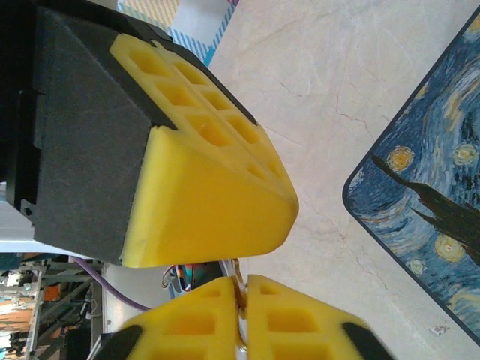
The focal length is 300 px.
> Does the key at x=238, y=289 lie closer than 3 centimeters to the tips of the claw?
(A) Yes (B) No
A
